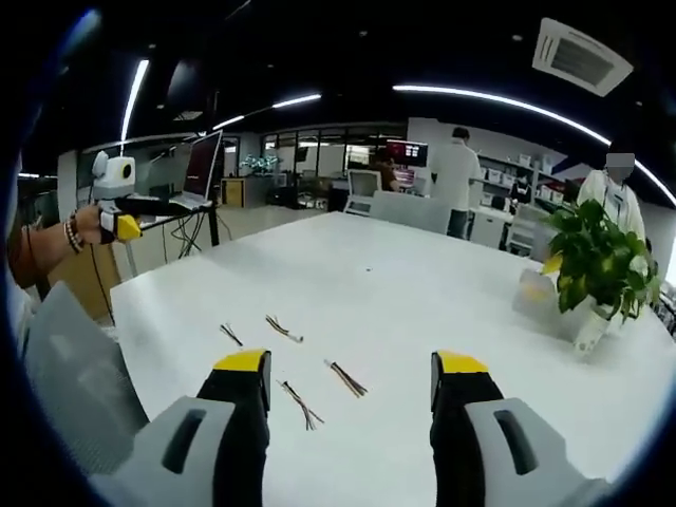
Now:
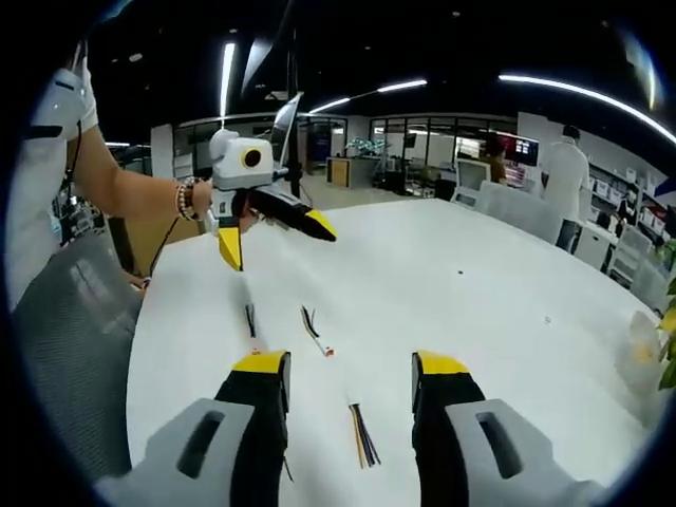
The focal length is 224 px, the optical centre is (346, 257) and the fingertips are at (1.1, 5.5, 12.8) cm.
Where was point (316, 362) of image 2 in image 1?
[294, 348]
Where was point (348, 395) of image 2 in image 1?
[326, 359]
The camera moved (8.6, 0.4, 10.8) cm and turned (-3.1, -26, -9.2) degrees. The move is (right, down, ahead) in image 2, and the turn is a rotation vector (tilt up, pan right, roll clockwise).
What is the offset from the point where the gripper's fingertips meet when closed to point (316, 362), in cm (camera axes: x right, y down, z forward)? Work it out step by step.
Match in image 1: (294, 348)
Lens distortion: small
With the camera's turn undone = (294, 348) rotated by (3.1, 26, 9.2) degrees = (384, 332)
Disparity in x = 384 - 316 = 68 px
Pixels from centre = 384 - 346 = 38 px
Depth = (focal length * move right - pixels from centre * move ahead) / disparity = (224 * 8.6 - 38 * 10.8) / 68 = (1926.4 - 410.4) / 68 = 1516 / 68 = 22.3 cm
Right of the camera ≈ -3.3 cm
Down from the camera ≈ 11.5 cm
From the fingertips = (right, down, depth) - fingertips = (-3.3, 11.5, 22.3) - (1.1, 5.5, 12.8) = (-4.4, 6.0, 9.5) cm
Between the fingers? no
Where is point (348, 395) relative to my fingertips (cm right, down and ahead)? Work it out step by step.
Match in image 1: (326, 359)
Lens distortion: too large to triangulate
Estimated depth ≈ 19.4 cm
Right of the camera ≈ 0.2 cm
Down from the camera ≈ 13.8 cm
From the fingertips = (right, down, depth) - fingertips = (0.2, 13.8, 19.4) - (1.1, 5.5, 12.8) = (-0.9, 8.3, 6.6) cm
Between the fingers? no
